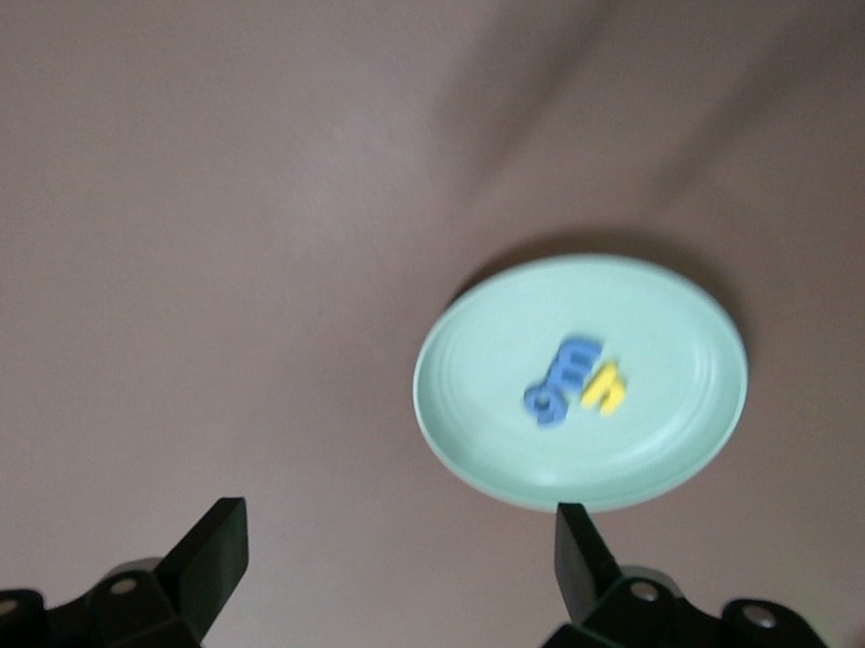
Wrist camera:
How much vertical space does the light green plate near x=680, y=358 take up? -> 0.027 meters
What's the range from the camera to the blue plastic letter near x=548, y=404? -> 0.351 meters
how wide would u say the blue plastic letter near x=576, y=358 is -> 0.024 meters
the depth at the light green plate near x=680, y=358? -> 0.320 meters
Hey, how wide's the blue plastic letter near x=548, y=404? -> 0.028 meters
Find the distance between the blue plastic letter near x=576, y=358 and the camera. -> 0.330 meters
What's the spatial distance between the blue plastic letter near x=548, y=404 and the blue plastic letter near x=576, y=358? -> 0.041 meters
